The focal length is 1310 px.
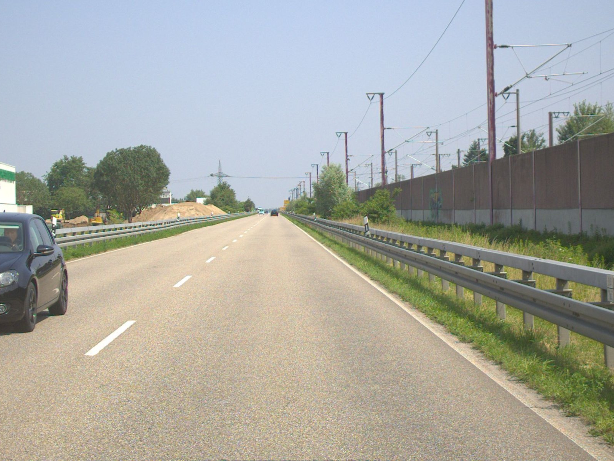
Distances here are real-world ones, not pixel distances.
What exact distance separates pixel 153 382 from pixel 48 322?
6.14 m

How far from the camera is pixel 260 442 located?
8615 mm

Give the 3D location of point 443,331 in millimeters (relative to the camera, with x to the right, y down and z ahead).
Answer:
(1697, 1253, 16444)

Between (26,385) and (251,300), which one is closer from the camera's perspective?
(26,385)

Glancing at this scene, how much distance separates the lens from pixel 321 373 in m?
12.3

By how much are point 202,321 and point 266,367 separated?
494 cm

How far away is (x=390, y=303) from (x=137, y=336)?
6656 millimetres

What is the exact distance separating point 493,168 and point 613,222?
23019 mm

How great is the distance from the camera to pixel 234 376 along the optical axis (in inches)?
473

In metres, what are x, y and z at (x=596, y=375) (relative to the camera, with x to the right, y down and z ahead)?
(2.60, 1.29, 11.84)

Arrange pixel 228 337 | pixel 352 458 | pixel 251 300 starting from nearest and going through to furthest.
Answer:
pixel 352 458
pixel 228 337
pixel 251 300

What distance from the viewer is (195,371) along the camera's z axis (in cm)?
1230

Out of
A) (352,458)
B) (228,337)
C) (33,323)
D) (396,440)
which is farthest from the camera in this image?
(33,323)

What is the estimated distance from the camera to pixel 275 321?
17.7 meters

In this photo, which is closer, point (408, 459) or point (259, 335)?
point (408, 459)

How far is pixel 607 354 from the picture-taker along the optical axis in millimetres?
13339

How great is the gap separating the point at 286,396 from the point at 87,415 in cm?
179

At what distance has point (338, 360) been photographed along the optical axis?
43.7 ft

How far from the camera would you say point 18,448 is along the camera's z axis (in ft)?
27.2

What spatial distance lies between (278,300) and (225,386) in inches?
405

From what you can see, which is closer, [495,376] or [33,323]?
[495,376]

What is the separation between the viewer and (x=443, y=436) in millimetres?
8933

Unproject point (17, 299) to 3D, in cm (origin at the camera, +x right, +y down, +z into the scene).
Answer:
(-365, 86, 1653)
